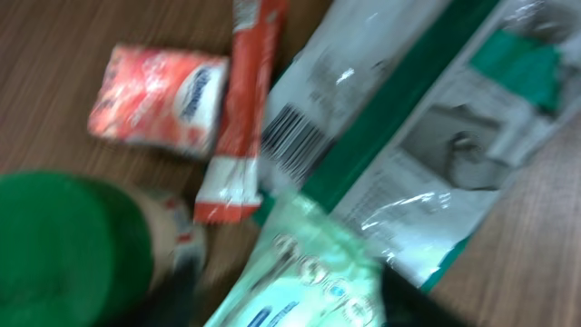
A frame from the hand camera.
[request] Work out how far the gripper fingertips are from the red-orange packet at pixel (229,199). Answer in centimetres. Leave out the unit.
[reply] 6.9
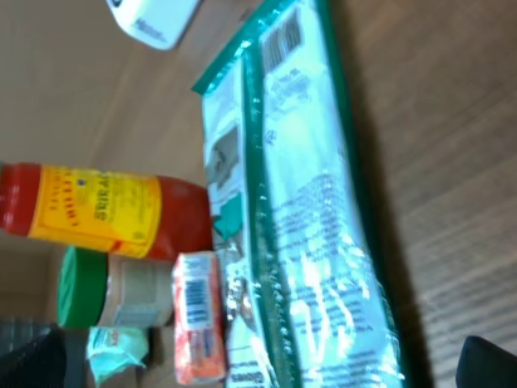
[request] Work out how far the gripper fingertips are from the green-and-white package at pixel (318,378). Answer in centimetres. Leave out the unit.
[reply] 9.2
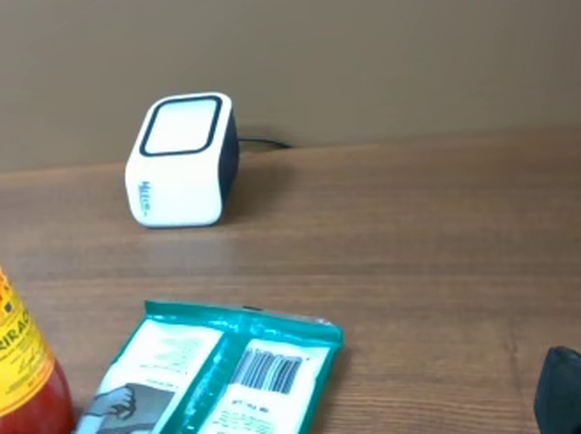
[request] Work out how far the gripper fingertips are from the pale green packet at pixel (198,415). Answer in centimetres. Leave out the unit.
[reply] 23.3
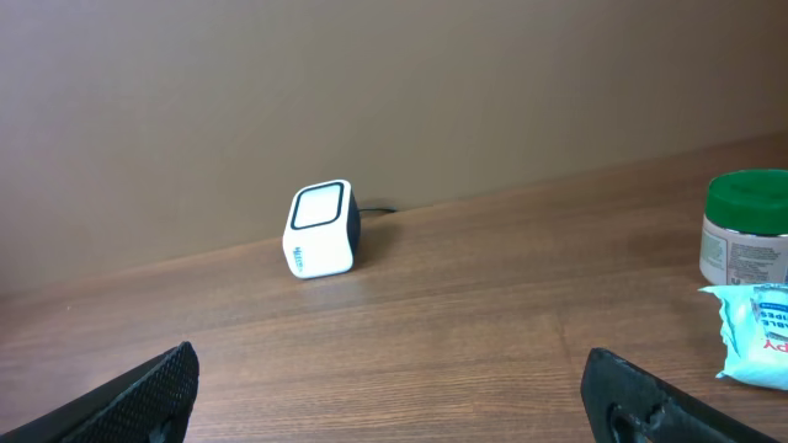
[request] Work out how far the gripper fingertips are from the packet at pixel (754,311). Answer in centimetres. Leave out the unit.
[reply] 29.3
